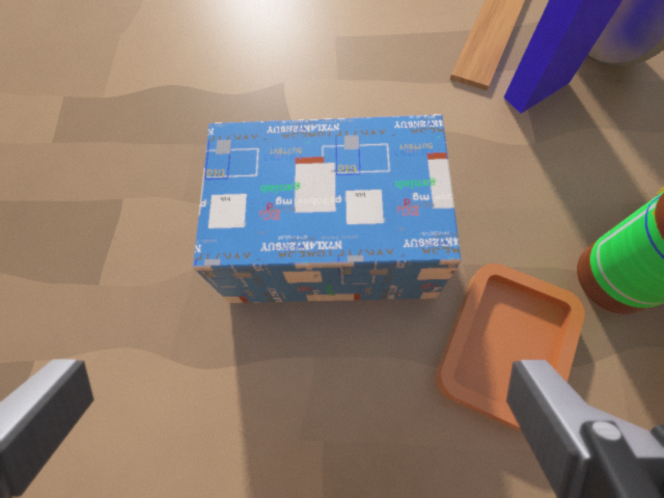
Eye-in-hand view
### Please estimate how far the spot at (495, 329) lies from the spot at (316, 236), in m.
0.11

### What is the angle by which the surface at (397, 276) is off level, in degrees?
90

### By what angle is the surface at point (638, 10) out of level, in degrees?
90

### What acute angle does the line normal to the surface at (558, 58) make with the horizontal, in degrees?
0

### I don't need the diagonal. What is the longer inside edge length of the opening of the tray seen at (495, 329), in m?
0.06

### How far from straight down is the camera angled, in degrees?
22

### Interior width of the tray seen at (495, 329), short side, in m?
0.04

